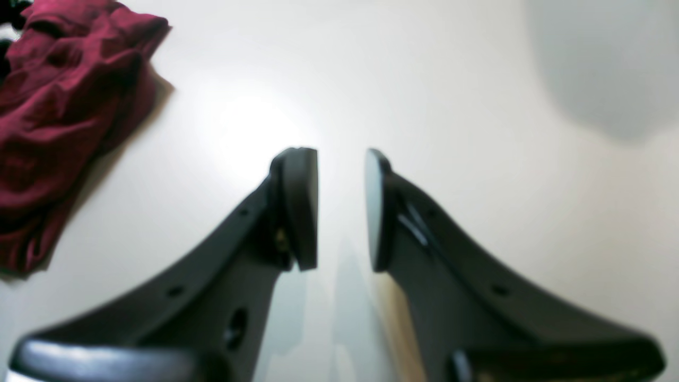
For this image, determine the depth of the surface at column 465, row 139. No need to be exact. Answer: It's about 6 inches away.
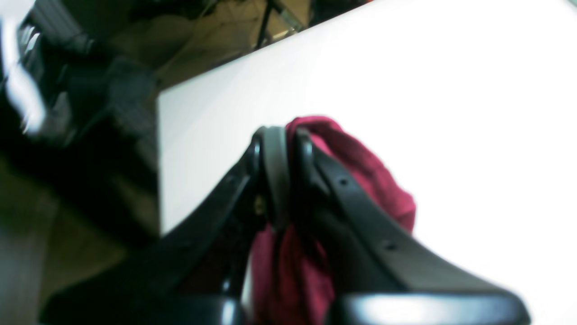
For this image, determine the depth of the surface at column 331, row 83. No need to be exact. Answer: It's about 15 inches away.
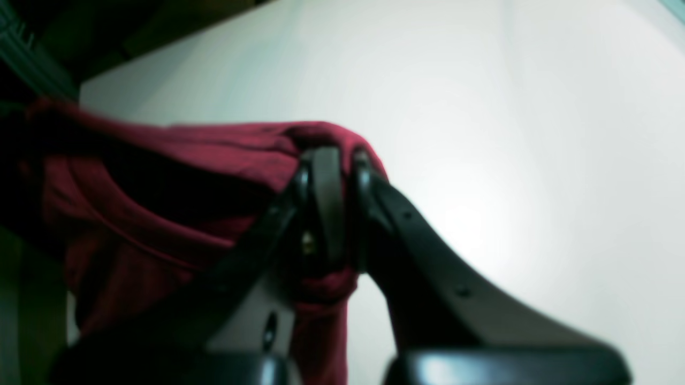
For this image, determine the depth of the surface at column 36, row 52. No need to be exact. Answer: It's about 24 inches away.
